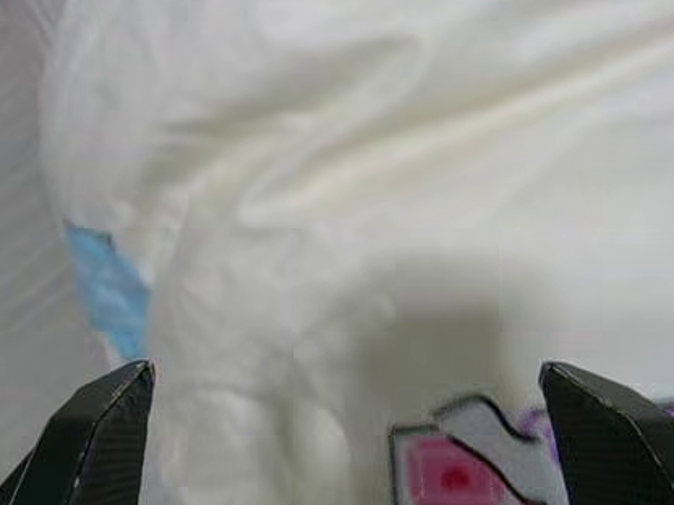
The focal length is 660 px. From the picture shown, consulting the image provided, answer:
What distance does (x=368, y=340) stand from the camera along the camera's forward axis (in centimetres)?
21.1

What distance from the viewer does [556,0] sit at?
0.759 feet

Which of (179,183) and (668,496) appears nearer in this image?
(668,496)

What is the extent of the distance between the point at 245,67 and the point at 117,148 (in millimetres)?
64

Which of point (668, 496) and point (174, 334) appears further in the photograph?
point (174, 334)

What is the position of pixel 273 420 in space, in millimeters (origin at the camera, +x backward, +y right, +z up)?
(-226, -22, -59)

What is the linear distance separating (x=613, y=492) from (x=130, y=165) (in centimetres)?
20.9

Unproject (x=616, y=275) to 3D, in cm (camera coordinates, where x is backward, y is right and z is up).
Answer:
(-20.6, 8.5, -0.7)

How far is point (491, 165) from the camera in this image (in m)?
0.217

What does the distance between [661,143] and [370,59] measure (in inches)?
3.83

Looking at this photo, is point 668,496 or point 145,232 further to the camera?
point 145,232

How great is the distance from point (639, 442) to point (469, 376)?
0.390 feet

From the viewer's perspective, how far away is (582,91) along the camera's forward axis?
0.224 metres

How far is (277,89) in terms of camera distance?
0.737 ft

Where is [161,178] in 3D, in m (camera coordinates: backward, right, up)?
(-0.245, -0.066, 0.027)

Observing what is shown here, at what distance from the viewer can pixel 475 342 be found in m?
0.204

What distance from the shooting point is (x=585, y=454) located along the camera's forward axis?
100 millimetres

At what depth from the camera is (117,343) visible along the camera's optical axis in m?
0.293

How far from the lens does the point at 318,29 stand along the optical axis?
8.74 inches

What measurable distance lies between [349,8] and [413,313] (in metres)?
0.102

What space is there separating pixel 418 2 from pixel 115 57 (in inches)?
4.41
